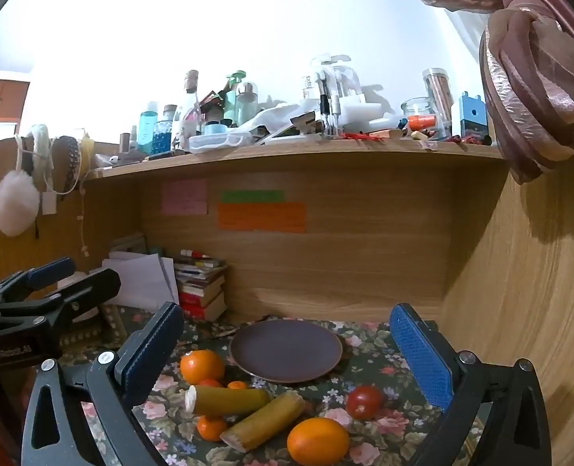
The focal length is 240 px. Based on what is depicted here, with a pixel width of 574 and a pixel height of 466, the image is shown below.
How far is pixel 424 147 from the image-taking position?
235mm

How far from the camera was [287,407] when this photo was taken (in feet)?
0.781

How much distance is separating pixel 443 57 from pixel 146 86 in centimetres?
83.3

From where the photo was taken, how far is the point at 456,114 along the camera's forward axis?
28.0 cm

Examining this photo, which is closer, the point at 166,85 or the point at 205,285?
the point at 205,285

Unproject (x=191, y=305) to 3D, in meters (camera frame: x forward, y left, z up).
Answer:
(0.488, 0.210, -0.158)

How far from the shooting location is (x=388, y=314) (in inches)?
19.15

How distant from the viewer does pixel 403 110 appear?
33.9 centimetres

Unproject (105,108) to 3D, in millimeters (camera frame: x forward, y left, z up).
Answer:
(630, 677, 470)

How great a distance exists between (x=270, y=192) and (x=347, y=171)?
6.59 inches

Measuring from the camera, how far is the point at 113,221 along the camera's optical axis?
1.646ft

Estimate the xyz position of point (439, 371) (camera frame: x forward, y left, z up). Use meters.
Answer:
(0.060, -0.051, -0.046)

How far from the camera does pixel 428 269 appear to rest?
452 mm

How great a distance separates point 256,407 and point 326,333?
228 mm

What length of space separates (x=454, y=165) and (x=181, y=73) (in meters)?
0.704

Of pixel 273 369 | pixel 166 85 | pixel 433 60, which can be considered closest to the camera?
pixel 273 369

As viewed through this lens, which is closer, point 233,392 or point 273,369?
point 233,392

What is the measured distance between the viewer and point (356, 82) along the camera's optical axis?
40.1 cm

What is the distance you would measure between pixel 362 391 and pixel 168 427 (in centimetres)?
25.2

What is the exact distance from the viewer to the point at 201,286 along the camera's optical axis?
482 mm

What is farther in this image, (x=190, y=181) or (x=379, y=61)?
(x=190, y=181)

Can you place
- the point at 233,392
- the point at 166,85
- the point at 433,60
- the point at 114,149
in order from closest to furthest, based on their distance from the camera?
the point at 233,392 < the point at 433,60 < the point at 114,149 < the point at 166,85

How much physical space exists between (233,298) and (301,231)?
0.241 metres
